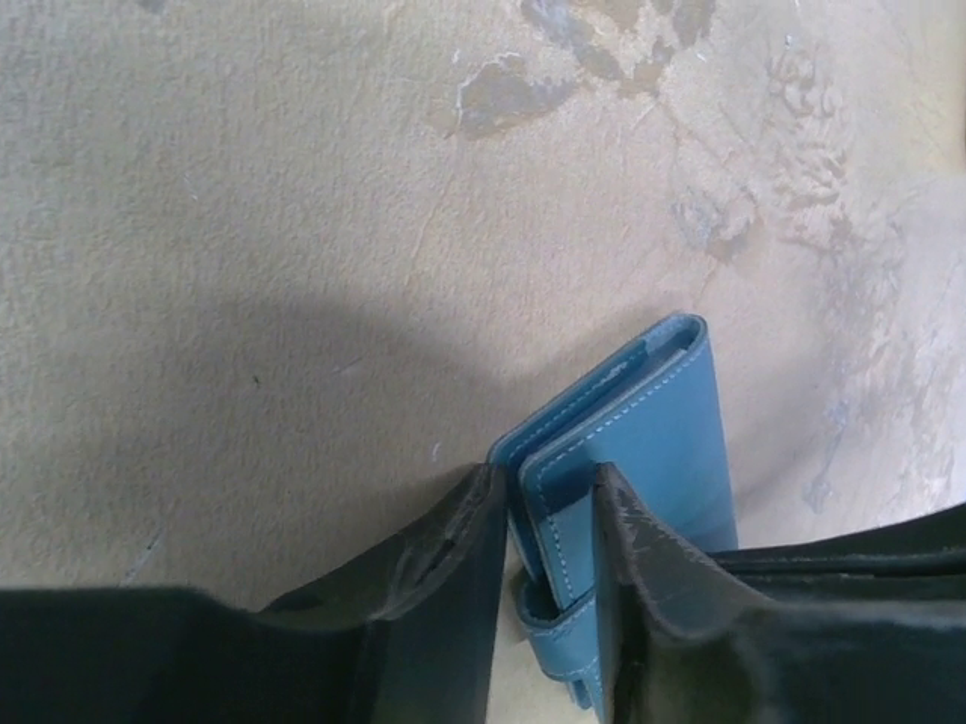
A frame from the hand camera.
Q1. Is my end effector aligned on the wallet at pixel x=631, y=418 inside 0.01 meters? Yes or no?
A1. No.

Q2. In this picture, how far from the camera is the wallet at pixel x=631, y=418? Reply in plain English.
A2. I'd estimate 0.164 meters.

